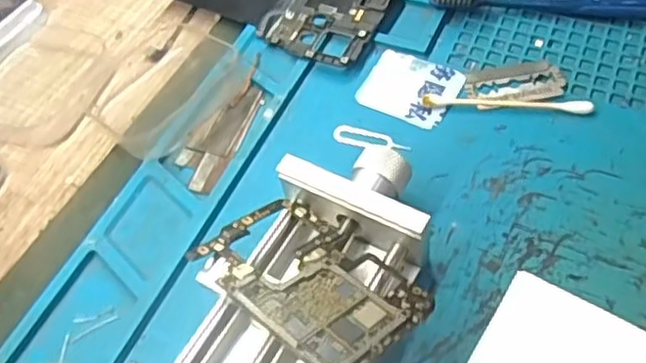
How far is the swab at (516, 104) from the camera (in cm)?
28.2
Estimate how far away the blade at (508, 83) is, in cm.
29.0
